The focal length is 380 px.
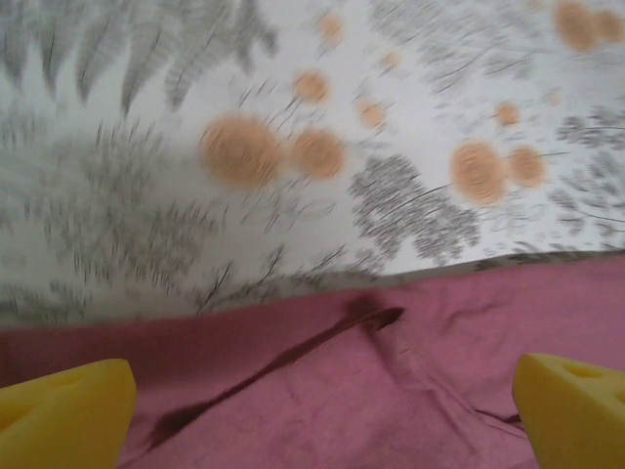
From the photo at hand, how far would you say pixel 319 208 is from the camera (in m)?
0.200

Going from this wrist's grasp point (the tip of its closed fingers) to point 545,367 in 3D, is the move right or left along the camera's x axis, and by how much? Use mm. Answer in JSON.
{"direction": "right", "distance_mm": 48}

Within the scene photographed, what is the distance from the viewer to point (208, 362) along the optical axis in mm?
151

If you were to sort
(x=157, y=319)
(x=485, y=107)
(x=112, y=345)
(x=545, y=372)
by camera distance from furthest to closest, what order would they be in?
(x=485, y=107)
(x=157, y=319)
(x=112, y=345)
(x=545, y=372)

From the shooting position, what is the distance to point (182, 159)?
182 mm

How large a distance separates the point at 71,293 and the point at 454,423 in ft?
0.609

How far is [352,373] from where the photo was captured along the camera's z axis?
6.66 inches

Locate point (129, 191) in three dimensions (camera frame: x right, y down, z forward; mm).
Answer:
(-85, -20, 172)

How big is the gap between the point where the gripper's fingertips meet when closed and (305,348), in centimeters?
7.3

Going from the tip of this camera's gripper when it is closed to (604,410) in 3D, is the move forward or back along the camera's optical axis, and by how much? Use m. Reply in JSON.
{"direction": "back", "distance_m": 0.028}

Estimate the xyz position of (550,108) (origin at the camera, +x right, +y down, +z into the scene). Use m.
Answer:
(0.169, -0.091, 0.271)

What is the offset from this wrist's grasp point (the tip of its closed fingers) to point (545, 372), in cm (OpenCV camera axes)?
(4.8, -0.4, -1.2)

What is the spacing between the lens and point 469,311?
8.21 inches

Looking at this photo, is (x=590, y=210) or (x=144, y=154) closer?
(x=144, y=154)

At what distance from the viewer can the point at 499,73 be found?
0.261 metres

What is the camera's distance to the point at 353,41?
0.226 meters

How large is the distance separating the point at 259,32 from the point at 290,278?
0.444 feet

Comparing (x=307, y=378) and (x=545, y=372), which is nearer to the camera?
(x=545, y=372)

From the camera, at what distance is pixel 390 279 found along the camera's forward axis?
0.205 m

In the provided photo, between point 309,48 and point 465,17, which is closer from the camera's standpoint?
point 309,48

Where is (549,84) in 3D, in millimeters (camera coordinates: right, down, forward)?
(171, -110, 275)

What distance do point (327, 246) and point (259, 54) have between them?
0.111m

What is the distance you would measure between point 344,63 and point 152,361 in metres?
0.185

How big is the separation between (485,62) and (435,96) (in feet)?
0.182

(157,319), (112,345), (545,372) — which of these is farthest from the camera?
(157,319)

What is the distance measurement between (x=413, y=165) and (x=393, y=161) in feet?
0.045

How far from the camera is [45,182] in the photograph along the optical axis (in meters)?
0.162
